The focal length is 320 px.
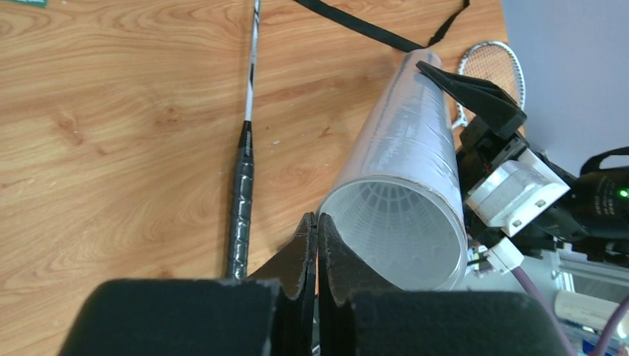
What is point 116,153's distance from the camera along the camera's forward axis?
317 mm

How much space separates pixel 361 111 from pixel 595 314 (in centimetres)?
72.8

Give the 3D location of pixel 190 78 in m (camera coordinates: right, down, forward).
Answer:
(-0.143, -0.114, 0.352)

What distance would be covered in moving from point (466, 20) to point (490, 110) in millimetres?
447

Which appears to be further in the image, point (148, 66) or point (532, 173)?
point (148, 66)

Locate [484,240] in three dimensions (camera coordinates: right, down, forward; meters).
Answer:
(0.117, 0.042, 0.226)

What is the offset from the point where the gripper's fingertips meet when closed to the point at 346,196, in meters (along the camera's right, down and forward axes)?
(0.014, -0.010, 0.012)

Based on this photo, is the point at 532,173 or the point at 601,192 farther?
the point at 601,192

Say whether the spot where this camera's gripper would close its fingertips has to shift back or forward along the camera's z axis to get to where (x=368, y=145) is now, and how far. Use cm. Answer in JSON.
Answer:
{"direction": "forward", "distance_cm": 2.8}

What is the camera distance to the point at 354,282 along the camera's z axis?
2.95 inches

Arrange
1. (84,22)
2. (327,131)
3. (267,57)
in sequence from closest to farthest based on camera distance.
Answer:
(84,22)
(267,57)
(327,131)

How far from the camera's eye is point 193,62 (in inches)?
13.90

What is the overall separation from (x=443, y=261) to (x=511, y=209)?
86mm

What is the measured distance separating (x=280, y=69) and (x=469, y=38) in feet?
1.350

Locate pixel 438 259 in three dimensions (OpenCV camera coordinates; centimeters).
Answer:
(5.9, 3.9, 16.0)

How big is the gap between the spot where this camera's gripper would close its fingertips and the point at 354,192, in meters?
0.030

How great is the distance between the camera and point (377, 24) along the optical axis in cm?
48.9

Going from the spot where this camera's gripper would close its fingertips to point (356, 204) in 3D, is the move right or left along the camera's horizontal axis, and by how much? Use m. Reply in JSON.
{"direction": "right", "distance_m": 0.021}

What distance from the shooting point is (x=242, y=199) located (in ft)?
1.180

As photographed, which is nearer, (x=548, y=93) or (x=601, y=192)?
(x=601, y=192)

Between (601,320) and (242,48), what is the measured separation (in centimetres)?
91.0

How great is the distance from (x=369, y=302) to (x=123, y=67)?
37.3cm

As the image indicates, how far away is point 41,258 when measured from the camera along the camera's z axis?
0.944 feet

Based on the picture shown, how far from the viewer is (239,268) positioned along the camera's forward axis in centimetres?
35.9

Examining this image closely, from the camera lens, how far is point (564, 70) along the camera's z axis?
26.38 inches

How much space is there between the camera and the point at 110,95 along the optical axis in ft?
1.029

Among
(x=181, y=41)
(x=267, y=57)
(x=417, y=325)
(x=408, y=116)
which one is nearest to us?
(x=417, y=325)
